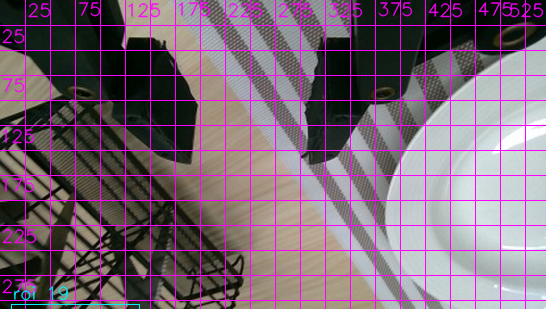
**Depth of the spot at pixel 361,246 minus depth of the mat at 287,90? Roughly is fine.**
53mm.

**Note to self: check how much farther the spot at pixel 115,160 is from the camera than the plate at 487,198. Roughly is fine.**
The gap is 31mm.

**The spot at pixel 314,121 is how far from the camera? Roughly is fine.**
The depth is 92mm.

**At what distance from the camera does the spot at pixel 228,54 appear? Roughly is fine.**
About 184mm.

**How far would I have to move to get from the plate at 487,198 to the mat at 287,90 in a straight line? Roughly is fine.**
Somewhere around 159mm.

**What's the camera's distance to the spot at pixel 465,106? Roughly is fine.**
Roughly 143mm.

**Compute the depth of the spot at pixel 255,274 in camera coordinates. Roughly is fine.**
Roughly 284mm.

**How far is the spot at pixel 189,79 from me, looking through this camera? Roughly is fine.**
Looks like 197mm.

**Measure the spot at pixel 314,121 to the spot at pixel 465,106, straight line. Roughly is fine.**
Straight line: 100mm.

